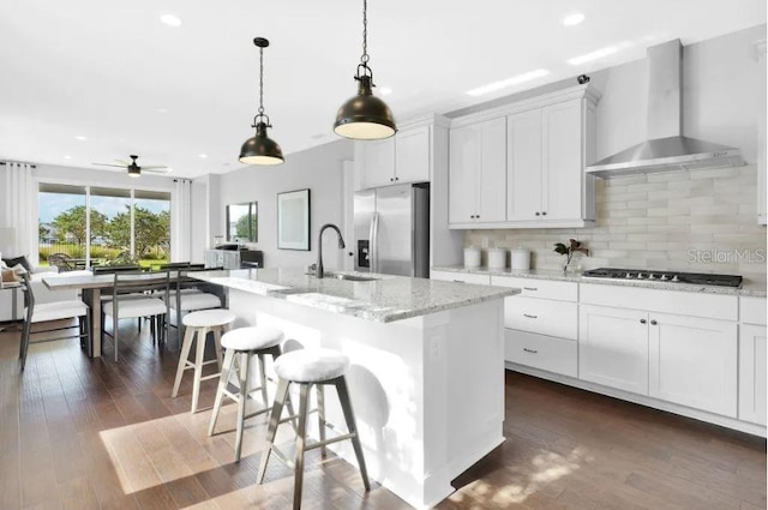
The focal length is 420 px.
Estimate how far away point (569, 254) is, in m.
3.68
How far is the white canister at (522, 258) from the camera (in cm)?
392.8
